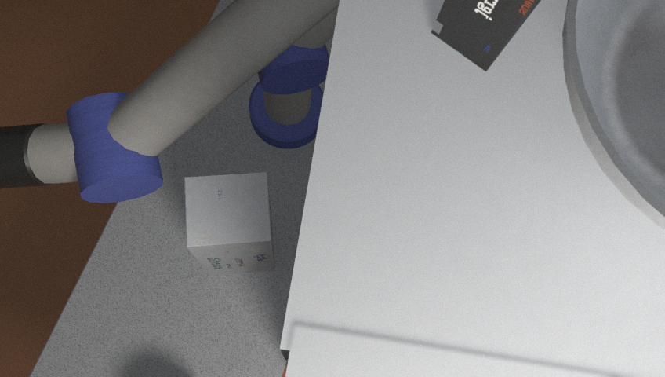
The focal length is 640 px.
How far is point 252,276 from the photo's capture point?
0.754m

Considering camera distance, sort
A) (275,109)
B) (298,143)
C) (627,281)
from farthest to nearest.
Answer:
(298,143) > (275,109) > (627,281)

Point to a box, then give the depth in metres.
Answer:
(230,222), 0.577 metres

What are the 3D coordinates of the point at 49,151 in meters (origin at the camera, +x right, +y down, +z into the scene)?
(-0.250, -0.033, 0.564)

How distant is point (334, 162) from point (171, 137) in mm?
346

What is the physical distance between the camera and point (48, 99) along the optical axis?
1.623 meters

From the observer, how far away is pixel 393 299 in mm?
226

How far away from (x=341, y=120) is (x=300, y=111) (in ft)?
1.651

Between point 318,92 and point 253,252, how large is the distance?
247 millimetres

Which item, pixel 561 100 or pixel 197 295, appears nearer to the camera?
pixel 561 100

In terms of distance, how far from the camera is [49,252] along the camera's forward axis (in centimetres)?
152.2

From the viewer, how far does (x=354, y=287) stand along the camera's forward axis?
0.742 feet

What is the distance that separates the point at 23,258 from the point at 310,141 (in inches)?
40.50

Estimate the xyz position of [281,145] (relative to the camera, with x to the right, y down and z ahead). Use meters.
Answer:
(-0.063, -0.052, 0.784)

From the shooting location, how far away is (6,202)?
60.89 inches

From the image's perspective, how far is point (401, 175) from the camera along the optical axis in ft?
0.782

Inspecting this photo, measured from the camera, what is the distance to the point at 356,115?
244 mm

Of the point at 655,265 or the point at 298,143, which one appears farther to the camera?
the point at 298,143
